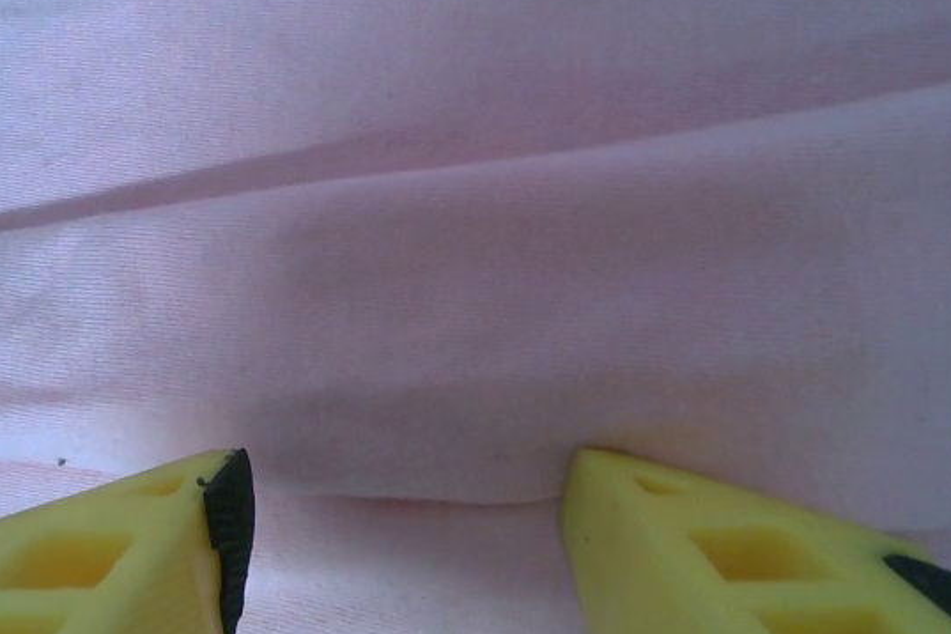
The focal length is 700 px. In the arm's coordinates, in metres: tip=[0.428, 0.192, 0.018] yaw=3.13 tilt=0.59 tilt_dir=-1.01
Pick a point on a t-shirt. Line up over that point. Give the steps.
T-shirt: at (408, 144)
Spot straight below the gripper: (429, 468)
Offset right in the image ≈ -0.004 m
Offset up in the image ≈ 0.047 m
Image right, in the arm's axes = (cos(yaw), sin(yaw)) = (cos(3.13), sin(3.13)) = (-1.000, 0.012)
Image up, in the arm's axes = (-sin(yaw), cos(yaw)) = (-0.012, -1.000)
Move = offset right × image right + offset up × image up = -0.004 × (-1.000, 0.012) + 0.047 × (-0.012, -1.000) = (0.003, -0.047) m
Goal = tip + move = (0.428, 0.192) + (0.003, -0.047) = (0.431, 0.145) m
Distance to move = √(0.003² + (-0.047)²) = 0.047 m
Lined up already (within 0.02 m)? 0.047 ≥ 0.02, so no
